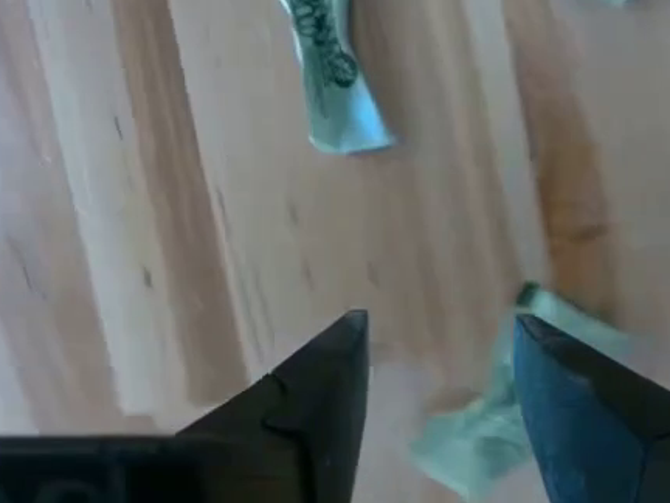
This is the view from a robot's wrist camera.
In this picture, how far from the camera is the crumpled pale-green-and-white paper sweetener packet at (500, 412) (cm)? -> 12.7
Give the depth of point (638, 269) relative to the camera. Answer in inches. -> 4.5
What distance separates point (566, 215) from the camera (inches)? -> 4.7
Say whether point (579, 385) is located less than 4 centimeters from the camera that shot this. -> No
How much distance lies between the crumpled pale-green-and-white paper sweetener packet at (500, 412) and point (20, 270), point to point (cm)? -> 15.1
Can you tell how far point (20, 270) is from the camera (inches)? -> 6.7
